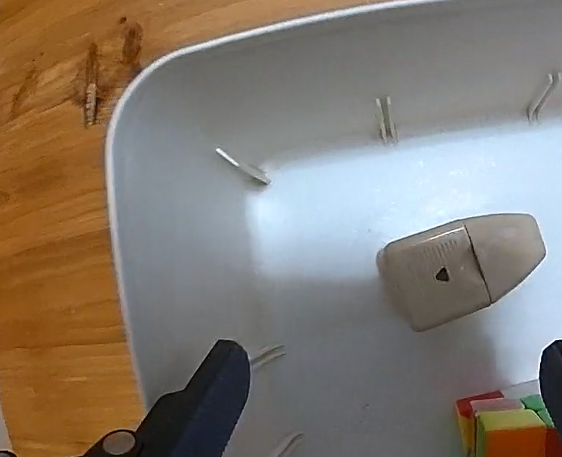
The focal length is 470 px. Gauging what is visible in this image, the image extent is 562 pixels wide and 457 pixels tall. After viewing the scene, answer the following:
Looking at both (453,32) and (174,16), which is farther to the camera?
(174,16)

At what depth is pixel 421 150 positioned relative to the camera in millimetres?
170

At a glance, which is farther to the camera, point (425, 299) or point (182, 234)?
point (182, 234)

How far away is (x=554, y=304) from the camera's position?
152mm

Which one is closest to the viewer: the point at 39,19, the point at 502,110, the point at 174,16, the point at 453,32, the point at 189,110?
the point at 453,32

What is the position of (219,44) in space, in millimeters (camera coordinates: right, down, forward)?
(-17, -44, 106)

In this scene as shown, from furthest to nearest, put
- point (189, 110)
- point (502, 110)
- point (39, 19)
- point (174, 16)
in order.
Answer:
point (39, 19), point (174, 16), point (502, 110), point (189, 110)

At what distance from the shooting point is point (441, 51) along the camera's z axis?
0.114 meters

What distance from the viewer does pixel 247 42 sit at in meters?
0.105

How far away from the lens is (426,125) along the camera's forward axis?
16.9cm

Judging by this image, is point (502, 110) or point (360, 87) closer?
point (360, 87)

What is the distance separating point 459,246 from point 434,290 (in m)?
0.013

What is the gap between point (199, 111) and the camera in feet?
0.438

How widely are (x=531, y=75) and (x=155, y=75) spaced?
11.6 cm

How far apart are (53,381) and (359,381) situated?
0.159 metres

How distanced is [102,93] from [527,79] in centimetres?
19.3

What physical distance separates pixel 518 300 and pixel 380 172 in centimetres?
7.3

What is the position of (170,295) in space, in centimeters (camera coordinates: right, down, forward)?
(-3.0, 1.8, 12.1)

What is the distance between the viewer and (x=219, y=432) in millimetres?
98

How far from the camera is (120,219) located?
0.107 metres

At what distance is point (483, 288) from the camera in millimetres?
108

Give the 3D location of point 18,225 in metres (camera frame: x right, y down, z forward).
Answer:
(-0.147, -0.002, 0.227)
